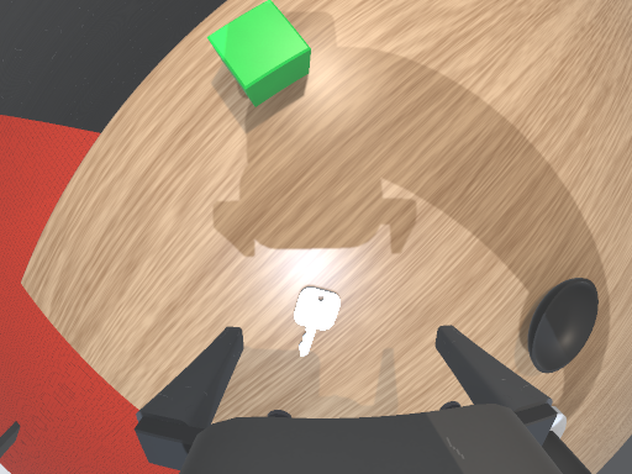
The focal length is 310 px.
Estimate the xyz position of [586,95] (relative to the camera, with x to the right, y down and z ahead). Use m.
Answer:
(0.245, -0.128, 0.178)

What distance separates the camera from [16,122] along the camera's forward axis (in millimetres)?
954

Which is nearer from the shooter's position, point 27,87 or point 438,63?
point 438,63

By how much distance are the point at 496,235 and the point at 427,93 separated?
0.362 ft

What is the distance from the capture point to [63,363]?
1190mm

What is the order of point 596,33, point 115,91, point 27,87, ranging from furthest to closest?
point 115,91 → point 27,87 → point 596,33

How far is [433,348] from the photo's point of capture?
0.681ft

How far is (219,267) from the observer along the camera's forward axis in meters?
0.188

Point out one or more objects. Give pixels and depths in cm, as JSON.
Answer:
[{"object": "bowl", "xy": [562, 324], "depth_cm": 21.0}, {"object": "block", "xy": [262, 52], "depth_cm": 13.1}, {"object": "key", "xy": [315, 312], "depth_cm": 19.3}]

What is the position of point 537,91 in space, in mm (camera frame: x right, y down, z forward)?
(173, -114, 177)

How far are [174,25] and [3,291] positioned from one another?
1.820 meters

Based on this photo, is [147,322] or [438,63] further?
[147,322]

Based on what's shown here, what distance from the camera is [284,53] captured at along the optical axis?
5.17 inches

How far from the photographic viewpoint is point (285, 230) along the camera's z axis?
18.6 cm

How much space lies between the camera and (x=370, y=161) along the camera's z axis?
181mm

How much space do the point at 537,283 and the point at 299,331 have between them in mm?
195

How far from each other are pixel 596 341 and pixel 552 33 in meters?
0.317

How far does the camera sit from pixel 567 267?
0.204 metres
